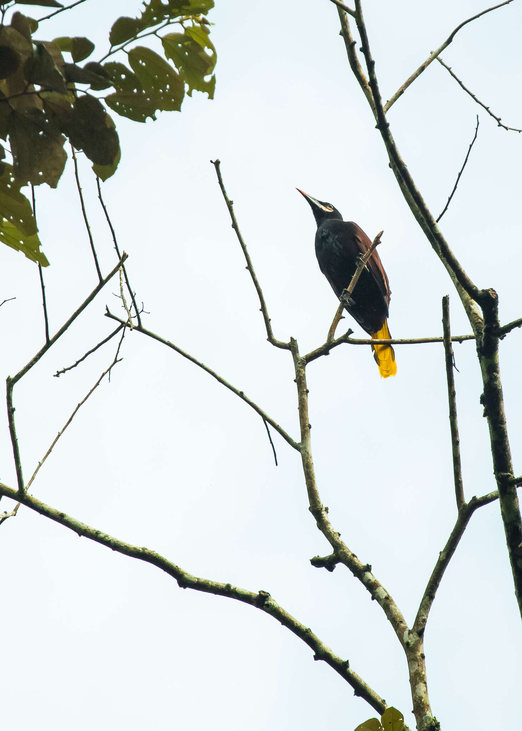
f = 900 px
whats closer to the camera the branch with leaf scars at pixel (323, 511) or the green leaf at pixel (36, 147)
The nearer one is the green leaf.

Measure longest side of the green leaf at pixel (36, 147). [cm]
My estimate is 12cm.

Is the width of the green leaf at pixel (36, 147) above 20cm? Reply YES or NO.
NO

